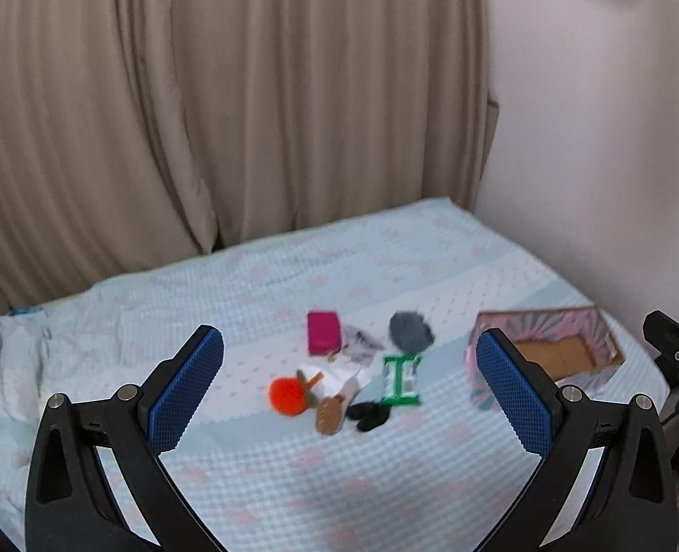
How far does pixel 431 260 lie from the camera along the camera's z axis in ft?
2.954

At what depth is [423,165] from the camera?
112.7cm

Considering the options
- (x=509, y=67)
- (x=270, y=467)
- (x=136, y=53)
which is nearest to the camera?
(x=270, y=467)

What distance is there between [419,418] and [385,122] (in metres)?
0.893

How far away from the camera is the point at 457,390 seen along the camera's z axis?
57.0 centimetres

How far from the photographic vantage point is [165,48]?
55.0 centimetres

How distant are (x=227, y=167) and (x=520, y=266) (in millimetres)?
1024

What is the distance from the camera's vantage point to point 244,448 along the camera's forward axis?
1.600 ft

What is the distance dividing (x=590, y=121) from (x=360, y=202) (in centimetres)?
85.8

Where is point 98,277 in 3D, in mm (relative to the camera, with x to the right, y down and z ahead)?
(-896, 32, 855)

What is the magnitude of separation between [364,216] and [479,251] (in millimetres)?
424

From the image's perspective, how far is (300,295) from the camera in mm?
822

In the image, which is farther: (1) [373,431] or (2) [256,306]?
(2) [256,306]

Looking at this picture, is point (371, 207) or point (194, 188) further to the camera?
point (371, 207)

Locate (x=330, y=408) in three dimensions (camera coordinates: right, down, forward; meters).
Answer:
(-0.018, 0.248, 0.525)

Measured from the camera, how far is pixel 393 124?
0.953 m

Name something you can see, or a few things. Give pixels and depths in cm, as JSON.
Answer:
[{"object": "crumpled white-and-grey cloth", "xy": [359, 345], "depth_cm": 67.5}, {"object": "magenta rectangular pouch", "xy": [323, 333], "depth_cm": 66.8}, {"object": "fuzzy orange pom-pom", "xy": [286, 396], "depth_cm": 53.4}]

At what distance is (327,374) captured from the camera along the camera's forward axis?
62.5cm
